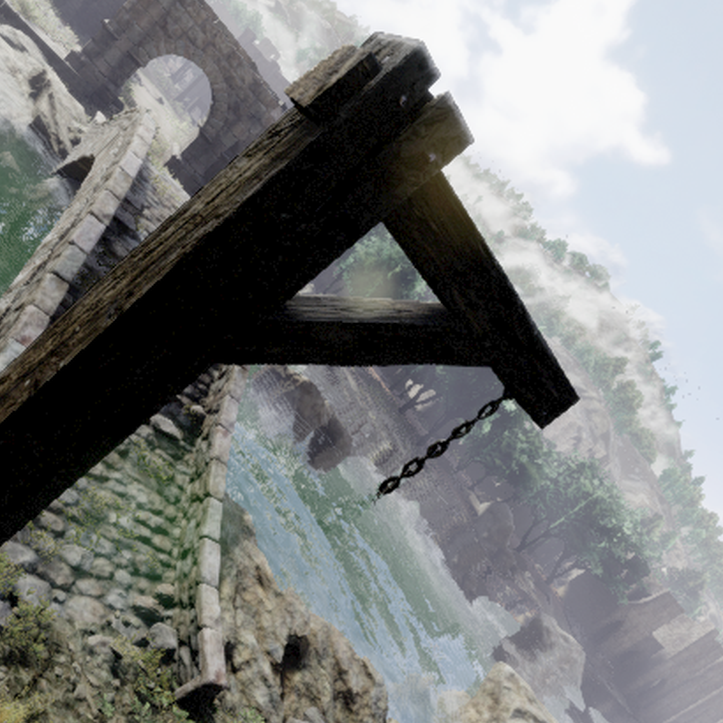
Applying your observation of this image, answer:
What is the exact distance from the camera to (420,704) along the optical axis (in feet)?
55.2

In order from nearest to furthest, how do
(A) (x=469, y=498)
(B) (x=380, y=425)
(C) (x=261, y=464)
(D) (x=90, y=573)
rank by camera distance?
(D) (x=90, y=573), (C) (x=261, y=464), (B) (x=380, y=425), (A) (x=469, y=498)

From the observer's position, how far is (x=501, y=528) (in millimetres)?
47118

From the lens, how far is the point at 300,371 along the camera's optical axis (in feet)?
97.7

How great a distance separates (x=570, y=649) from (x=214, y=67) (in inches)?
1725

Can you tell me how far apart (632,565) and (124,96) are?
62.4 metres

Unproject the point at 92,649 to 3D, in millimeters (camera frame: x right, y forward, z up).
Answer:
(-3155, 6470, -3345)

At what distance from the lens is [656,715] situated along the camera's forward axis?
236 ft

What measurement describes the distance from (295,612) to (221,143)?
21960 mm

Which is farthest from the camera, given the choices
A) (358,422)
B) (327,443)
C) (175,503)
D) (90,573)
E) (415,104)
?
(358,422)

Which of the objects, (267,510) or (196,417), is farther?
(267,510)

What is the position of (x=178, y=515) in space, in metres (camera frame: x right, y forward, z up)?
(-3.02, 9.13, -2.51)

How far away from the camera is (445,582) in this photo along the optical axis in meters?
32.9

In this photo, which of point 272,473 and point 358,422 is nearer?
point 272,473

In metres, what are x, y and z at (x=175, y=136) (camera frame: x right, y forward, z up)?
(-11.84, 34.30, 14.22)

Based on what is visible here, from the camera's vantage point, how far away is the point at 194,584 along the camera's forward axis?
8037 millimetres

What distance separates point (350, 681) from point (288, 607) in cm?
193

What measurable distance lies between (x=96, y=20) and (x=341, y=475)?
2874 cm

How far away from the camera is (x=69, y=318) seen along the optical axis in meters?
1.51

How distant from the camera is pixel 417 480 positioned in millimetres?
39362

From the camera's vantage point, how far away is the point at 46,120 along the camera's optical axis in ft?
56.2

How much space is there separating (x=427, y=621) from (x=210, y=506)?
19.7 metres
